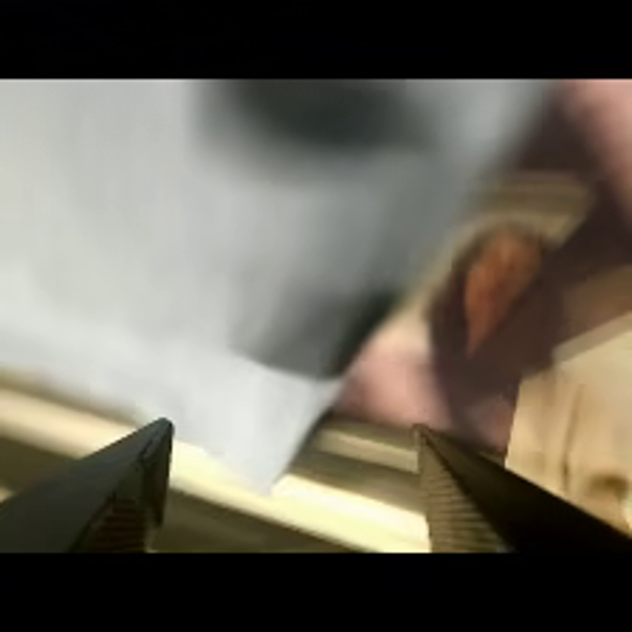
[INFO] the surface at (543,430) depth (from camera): 6.4 in.
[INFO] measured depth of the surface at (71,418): 11.9 in.
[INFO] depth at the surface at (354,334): 6.5 in.
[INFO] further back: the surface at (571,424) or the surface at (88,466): The surface at (571,424).
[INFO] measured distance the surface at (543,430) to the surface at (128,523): 4.0 in.
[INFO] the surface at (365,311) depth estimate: 6.2 in.
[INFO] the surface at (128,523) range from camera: 5.3 in.
